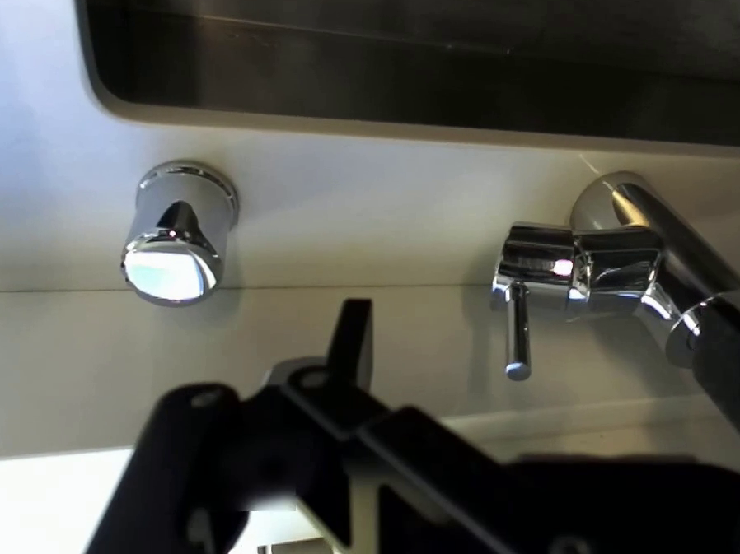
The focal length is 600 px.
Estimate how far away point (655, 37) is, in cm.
49.7
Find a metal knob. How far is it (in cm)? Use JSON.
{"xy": [186, 217], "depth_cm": 25.8}
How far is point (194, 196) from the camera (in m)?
0.271
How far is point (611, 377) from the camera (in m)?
0.343
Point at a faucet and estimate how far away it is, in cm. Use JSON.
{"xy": [618, 264], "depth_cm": 29.8}
